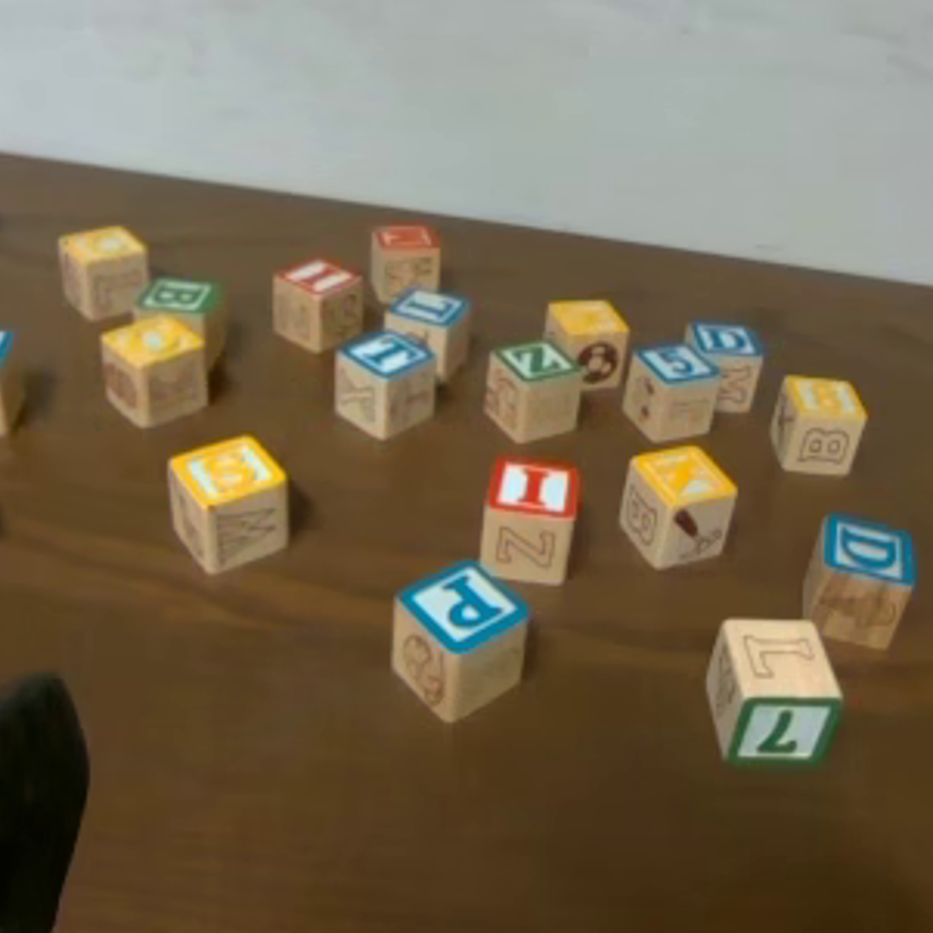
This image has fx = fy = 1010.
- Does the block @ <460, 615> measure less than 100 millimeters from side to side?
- yes
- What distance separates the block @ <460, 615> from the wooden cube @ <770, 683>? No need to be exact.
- 91 millimeters
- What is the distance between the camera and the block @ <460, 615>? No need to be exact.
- 294 millimeters
